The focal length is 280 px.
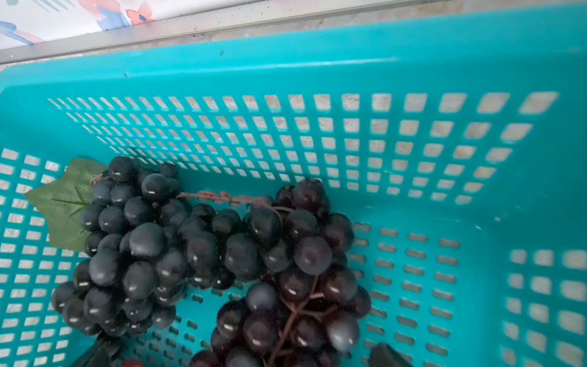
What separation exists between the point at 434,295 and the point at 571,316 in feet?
0.17

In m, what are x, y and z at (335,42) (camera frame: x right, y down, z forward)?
(0.012, -0.042, 0.096)

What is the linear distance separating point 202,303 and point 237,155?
10.7cm

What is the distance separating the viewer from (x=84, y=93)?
13.6 cm

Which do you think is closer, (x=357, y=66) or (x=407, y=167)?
(x=357, y=66)

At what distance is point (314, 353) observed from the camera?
0.450 ft

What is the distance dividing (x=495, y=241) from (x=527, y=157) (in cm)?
6.2

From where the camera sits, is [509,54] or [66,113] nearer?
[509,54]

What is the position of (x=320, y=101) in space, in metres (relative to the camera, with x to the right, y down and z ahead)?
(0.009, -0.029, 0.109)

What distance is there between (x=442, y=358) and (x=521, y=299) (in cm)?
4.4

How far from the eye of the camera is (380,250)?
0.560ft

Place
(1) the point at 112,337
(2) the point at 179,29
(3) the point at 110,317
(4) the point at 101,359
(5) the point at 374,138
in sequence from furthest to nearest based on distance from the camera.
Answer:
(2) the point at 179,29
(1) the point at 112,337
(3) the point at 110,317
(5) the point at 374,138
(4) the point at 101,359

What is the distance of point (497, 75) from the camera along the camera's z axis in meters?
0.09

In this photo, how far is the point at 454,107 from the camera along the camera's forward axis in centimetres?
10.1

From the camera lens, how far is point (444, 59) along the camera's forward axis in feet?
0.29

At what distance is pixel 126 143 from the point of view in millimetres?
179

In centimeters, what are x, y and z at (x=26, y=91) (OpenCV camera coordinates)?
(-15.9, -5.2, 14.4)

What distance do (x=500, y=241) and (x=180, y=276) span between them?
167mm

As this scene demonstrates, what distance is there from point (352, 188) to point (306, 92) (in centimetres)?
7.1

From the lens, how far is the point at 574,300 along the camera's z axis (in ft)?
0.39

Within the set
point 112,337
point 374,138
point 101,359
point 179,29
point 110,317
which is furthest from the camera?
point 179,29

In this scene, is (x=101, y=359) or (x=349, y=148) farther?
(x=349, y=148)

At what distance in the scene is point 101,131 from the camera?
0.17 metres
